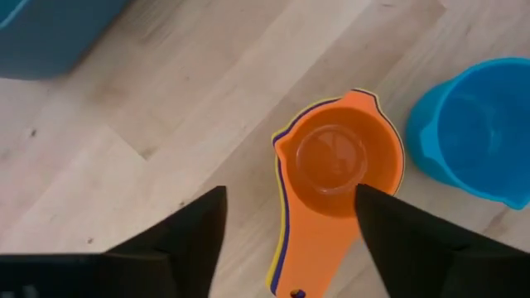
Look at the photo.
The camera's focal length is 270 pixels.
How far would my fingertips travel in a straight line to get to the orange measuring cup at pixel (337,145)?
Close to 98 millimetres.
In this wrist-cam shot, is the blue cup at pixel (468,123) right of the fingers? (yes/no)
Yes.
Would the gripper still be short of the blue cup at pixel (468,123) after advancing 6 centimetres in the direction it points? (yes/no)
Yes.
